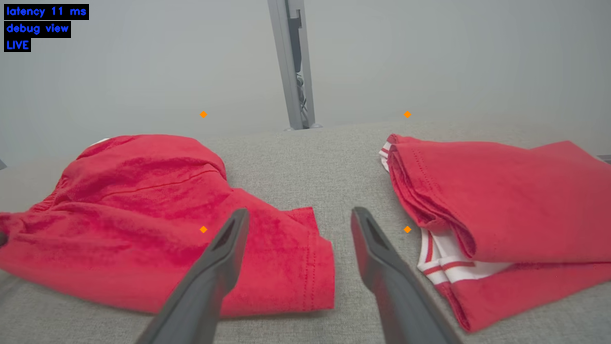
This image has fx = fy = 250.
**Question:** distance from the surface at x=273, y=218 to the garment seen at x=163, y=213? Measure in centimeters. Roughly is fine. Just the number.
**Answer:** 12

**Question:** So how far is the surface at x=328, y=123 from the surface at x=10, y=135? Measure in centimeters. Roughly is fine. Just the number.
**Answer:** 94

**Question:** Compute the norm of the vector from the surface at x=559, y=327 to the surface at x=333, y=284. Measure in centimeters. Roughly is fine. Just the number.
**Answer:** 13

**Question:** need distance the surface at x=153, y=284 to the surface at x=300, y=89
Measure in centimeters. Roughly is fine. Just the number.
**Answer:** 57

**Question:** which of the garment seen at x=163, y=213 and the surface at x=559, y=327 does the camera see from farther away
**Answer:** garment seen at x=163, y=213

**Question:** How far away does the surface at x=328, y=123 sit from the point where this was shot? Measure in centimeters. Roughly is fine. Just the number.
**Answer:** 69

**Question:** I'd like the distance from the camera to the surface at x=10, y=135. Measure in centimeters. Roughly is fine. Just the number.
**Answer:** 70

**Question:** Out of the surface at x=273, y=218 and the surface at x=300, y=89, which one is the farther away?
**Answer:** surface at x=300, y=89

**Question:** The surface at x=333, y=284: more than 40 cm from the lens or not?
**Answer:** no

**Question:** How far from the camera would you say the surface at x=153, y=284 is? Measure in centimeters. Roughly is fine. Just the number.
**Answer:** 17

